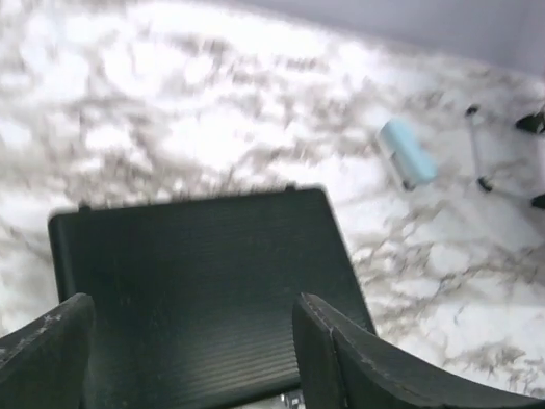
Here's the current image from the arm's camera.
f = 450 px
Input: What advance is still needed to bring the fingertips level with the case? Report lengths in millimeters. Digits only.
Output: 183
